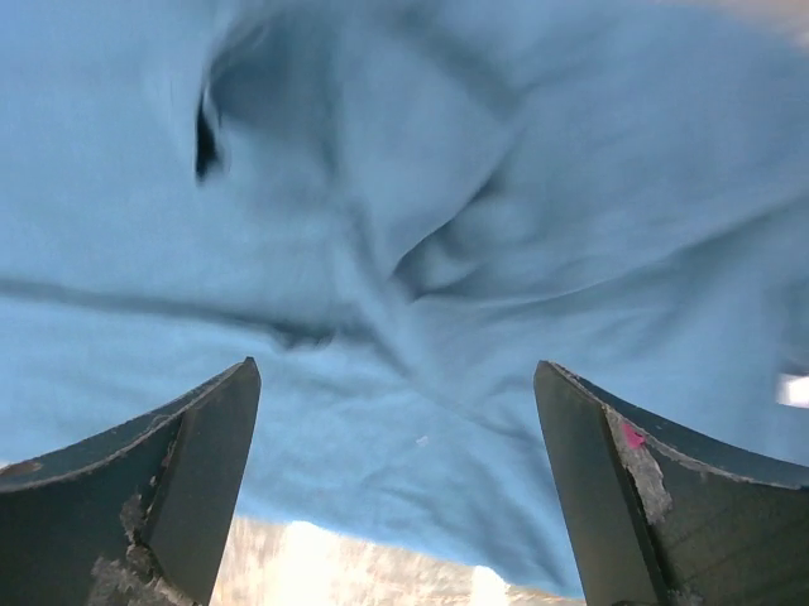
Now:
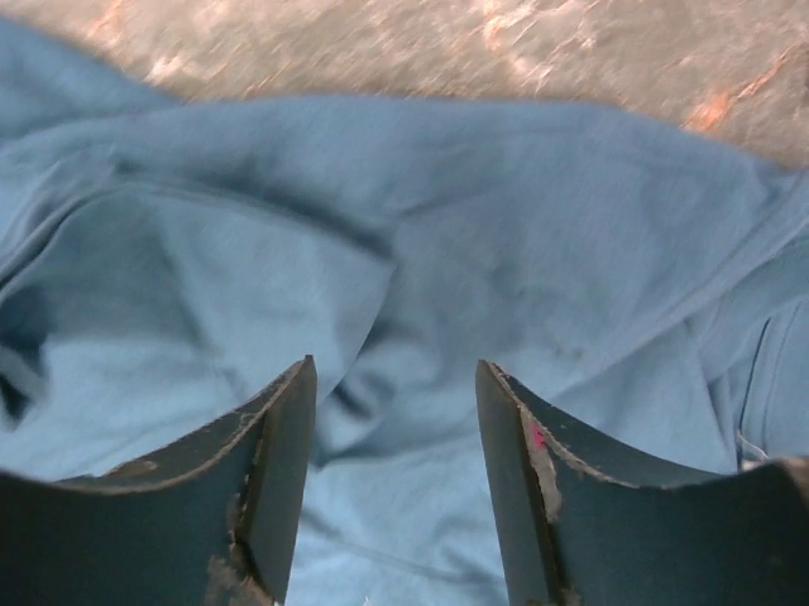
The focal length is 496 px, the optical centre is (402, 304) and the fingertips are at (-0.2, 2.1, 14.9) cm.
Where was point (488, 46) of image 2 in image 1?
out of view
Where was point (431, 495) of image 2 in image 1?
[502, 352]
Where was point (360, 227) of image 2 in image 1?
[503, 81]
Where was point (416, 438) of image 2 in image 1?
[503, 291]
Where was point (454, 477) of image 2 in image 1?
[529, 336]
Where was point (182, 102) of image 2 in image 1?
out of view
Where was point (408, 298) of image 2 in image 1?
[527, 157]
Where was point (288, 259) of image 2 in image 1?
[428, 104]
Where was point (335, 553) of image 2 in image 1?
[403, 390]
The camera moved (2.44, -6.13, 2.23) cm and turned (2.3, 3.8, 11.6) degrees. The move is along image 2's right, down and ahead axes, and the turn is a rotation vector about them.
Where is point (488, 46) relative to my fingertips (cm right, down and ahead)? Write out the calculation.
Match in image 1: out of view, so can't triangulate
Depth by eye ≈ 17.6 cm
Right of the camera ≈ 3.1 cm
Down from the camera ≈ -9.3 cm
Offset = (right, down, depth) - fingertips = (3.1, -9.3, 17.6) - (-0.2, 2.1, 14.9) = (3.3, -11.4, 2.7) cm
Between the fingers? no
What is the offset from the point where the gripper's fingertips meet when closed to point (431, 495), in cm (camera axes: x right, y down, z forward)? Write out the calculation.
Match in image 1: (502, 352)
Lens distortion: small
Without the rotation = (502, 352) rotated by (-2.3, -3.8, -11.6) degrees = (478, 354)
Parallax in y = 354 - 495 = -141 px
Pixels from centre = 354 - 304 = 50 px
Depth = (focal length · move down - pixels from centre · move ahead) / parallax = (496 · (-6.13) - 50 · 2.23) / (-141) = (-3040.48 - 111.5) / (-141) = -3151.98 / (-141) = 22.4 cm
Right of the camera = (x - centre x) · depth / focal length = (431 - 402) · 22.4 / 496 = 1.3 cm
Down from the camera = (y - centre y) · depth / focal length = (495 - 304) · 22.4 / 496 = 8.6 cm
Offset = (right, down, depth) - fingertips = (1.3, 8.6, 22.4) - (-0.2, 2.1, 14.9) = (1.5, 6.5, 7.5) cm
Between the fingers? no
